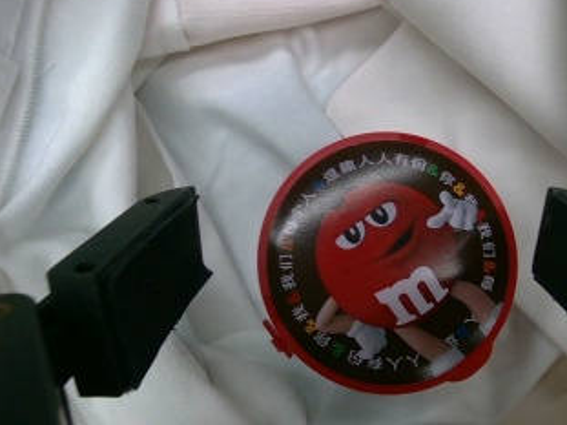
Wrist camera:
Edge to edge, how wide is the round red candy tin? Give it in inches.
=> 2.5 inches.
How much distance separates the camera from the round red candy tin? Give it in inches.
=> 3.7 inches.
